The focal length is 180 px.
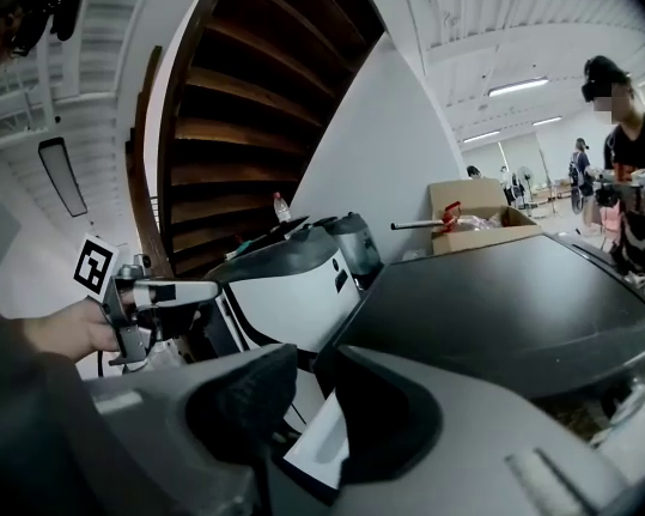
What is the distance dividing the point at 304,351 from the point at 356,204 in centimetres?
138.1

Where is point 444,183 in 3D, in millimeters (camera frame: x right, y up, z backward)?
(960, 577, -1207)

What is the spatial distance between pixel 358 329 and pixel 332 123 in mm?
1737

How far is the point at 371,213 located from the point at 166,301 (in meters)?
1.61

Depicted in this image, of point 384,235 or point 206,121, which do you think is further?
point 384,235

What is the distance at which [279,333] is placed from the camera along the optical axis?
21.48 inches

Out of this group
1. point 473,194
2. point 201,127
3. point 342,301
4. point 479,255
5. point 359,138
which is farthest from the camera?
point 359,138

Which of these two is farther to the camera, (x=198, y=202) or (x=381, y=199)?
(x=381, y=199)

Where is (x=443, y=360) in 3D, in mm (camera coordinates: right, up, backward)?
(172, -146, -209)

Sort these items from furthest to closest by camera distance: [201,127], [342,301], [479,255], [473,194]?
[473,194], [201,127], [342,301], [479,255]

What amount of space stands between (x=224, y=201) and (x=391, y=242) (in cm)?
149.6

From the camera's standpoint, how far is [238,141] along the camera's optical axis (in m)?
0.98

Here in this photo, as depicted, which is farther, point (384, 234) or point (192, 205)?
point (384, 234)

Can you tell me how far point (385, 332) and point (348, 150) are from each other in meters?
1.59

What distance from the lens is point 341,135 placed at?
4.695 ft

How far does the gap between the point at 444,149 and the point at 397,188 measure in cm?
50.4

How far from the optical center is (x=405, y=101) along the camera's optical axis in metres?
1.12

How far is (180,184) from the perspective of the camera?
0.86 m

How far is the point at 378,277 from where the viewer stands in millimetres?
617

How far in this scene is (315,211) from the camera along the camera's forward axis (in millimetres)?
1813

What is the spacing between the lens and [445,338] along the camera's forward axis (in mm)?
247

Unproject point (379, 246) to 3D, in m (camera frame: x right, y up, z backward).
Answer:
(0.537, 0.111, -1.644)

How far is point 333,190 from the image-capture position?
5.440ft
